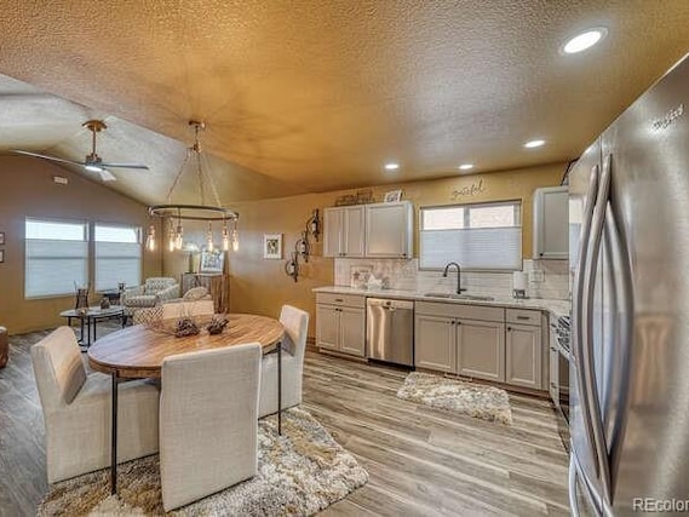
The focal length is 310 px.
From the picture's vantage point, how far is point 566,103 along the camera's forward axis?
7.33 ft

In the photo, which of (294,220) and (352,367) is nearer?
(352,367)

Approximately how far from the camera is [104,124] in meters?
4.12

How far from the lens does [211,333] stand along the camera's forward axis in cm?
241

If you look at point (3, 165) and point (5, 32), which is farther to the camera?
point (3, 165)

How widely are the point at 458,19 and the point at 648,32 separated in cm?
93

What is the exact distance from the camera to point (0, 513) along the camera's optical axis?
5.50ft

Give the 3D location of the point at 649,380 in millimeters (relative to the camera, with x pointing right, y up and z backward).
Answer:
(672, -270, -709)

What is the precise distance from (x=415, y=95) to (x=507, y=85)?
0.56m

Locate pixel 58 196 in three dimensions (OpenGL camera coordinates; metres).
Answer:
(-5.48, 1.18, -5.89)

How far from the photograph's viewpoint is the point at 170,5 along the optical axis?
1.34m

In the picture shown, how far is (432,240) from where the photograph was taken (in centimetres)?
429

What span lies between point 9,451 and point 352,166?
3855 millimetres

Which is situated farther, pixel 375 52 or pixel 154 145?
pixel 154 145

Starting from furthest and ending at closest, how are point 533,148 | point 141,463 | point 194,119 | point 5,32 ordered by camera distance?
1. point 533,148
2. point 194,119
3. point 141,463
4. point 5,32

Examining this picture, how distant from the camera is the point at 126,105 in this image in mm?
2254

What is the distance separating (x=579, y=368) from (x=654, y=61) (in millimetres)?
1911

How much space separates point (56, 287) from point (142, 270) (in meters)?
1.68

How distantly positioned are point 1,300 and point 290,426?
6.00m

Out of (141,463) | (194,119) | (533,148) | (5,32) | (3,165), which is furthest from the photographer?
(3,165)

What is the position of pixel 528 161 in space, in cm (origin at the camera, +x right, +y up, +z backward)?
(204, 108, -354)

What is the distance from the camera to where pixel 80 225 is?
248 inches

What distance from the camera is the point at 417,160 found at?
3.52 m
